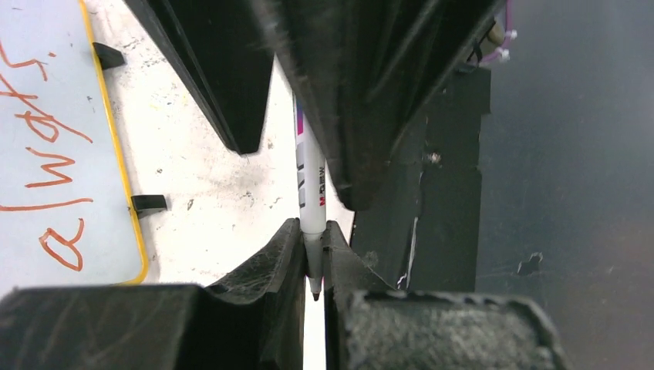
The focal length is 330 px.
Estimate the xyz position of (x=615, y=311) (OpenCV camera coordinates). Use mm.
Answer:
(306, 129, 348)

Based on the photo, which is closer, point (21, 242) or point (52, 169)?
point (21, 242)

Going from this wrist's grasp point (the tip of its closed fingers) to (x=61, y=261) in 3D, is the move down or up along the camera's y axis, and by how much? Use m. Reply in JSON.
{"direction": "down", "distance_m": 0.031}

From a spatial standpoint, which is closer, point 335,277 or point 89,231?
point 335,277

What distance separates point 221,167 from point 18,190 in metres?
0.152

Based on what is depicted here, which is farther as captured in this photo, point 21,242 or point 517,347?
point 21,242

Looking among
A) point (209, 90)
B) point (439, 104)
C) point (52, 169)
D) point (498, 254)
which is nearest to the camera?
point (209, 90)

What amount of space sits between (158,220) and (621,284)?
0.483 meters

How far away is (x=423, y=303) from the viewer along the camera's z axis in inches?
1.29

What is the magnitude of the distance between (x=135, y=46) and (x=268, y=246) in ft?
1.124

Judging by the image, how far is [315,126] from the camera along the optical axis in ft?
0.257

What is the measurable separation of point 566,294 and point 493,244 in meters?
0.092

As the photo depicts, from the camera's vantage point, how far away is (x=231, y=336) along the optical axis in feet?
0.152

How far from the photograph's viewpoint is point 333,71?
2.61 inches

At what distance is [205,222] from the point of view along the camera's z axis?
12.25 inches

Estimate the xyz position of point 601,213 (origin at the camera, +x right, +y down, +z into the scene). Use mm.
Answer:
(315, 28, 376)

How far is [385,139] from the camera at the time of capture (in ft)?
0.303

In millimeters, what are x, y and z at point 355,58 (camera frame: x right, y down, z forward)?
(6, -27, 69)

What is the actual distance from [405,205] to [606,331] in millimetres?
246

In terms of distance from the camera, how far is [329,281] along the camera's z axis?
3.21 inches

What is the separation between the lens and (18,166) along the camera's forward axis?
21.4 centimetres

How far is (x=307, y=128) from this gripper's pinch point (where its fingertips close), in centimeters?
5.5

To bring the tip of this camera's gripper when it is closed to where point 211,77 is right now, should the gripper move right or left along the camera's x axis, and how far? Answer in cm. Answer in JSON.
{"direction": "left", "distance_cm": 2.8}

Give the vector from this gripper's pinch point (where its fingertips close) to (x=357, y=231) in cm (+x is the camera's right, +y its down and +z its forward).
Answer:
(3.7, 2.5, 18.0)

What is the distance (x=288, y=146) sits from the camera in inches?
13.47

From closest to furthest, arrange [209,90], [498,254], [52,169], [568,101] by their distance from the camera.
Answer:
[209,90], [52,169], [498,254], [568,101]

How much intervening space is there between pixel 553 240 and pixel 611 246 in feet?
0.242
